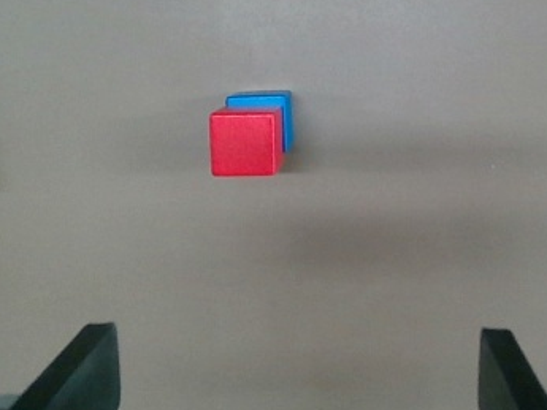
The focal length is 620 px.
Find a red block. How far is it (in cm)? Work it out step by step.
Location: (248, 148)
Opposite edges: (210, 141), (281, 141)
Size in the image = 281 - 210 = 71 px
Real size ~ 5.3 cm
Depth = focal length * real size / size in the image = 620 * 5.3 / 71 = 46.3 cm
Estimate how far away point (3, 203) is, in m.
0.572
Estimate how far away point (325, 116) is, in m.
0.557
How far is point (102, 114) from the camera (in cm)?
55.9
